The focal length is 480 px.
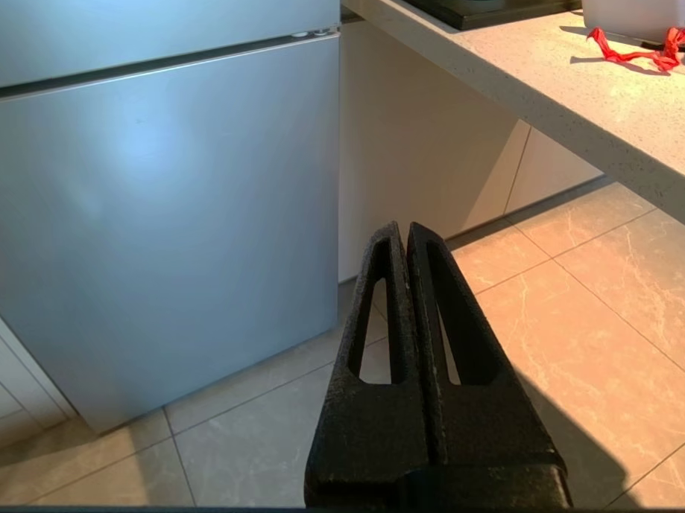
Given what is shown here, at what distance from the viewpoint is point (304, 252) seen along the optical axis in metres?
1.072

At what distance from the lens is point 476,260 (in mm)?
1554

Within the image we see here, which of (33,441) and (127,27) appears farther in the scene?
(33,441)

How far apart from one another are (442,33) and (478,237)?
3.530ft

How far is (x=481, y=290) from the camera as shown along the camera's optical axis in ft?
4.813

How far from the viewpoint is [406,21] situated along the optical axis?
687mm

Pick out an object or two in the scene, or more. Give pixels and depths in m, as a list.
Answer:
- bottom door (109, 208): 0.771 m

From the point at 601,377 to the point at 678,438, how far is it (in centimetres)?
21.7

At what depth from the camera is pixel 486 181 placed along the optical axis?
1393 millimetres

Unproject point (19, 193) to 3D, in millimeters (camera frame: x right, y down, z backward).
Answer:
(-448, -87, -688)

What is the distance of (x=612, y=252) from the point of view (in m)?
1.587

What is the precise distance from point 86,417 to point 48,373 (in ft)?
0.593

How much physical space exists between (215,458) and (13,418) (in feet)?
1.422

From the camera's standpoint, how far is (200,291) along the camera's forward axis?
3.231 ft

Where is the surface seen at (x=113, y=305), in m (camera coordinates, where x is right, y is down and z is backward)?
(-0.415, 0.089, -0.896)

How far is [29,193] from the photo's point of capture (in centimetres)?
69.5

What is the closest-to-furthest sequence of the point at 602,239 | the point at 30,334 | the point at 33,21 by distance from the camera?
the point at 33,21, the point at 30,334, the point at 602,239

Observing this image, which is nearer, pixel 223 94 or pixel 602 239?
pixel 223 94
